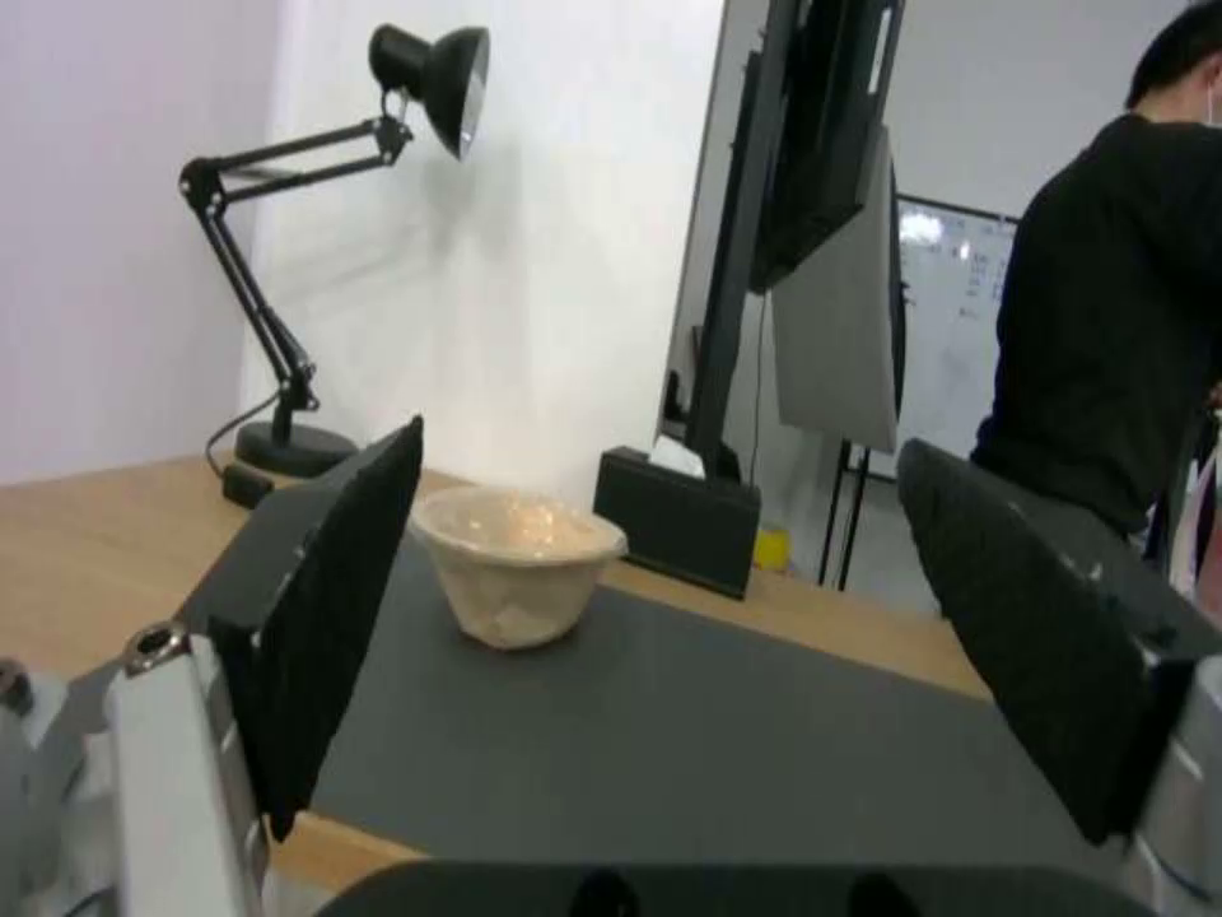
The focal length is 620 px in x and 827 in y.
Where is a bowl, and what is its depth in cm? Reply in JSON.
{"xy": [516, 559], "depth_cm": 42.7}
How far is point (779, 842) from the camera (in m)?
0.358
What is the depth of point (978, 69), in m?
2.669
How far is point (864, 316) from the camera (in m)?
1.842
